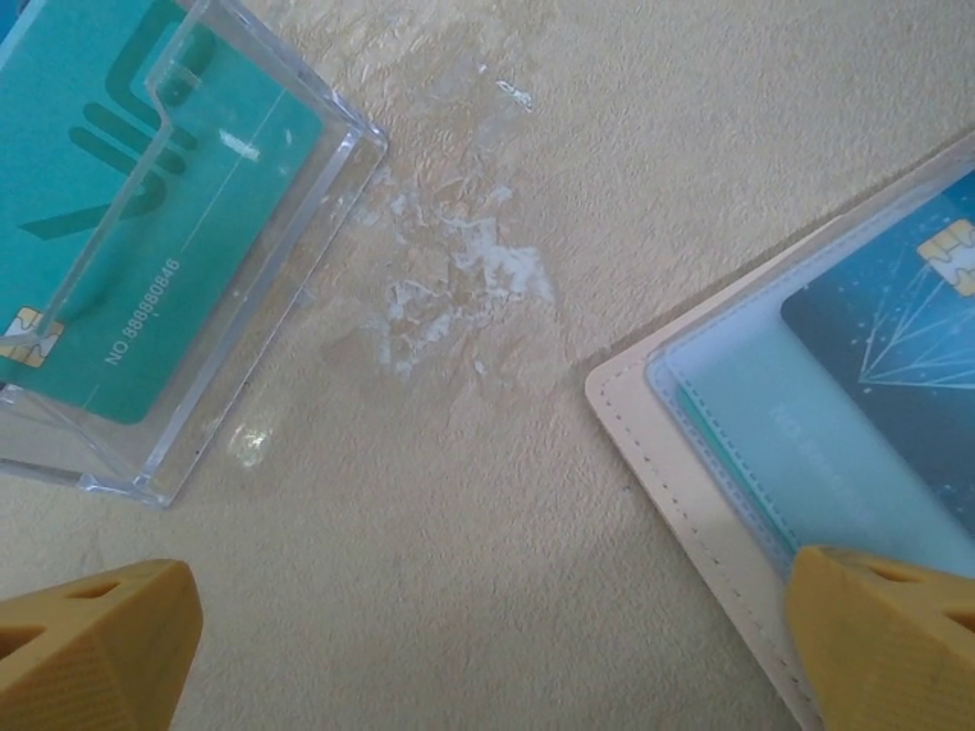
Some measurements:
The beige folding card holder @ (728, 559) is where the teal-green card @ (79, 118) has to end up. Which way does it move, left or right? Right.
Toward the beige folding card holder @ (728, 559), does the teal-green card @ (79, 118) need to move up or down in the image? Down.
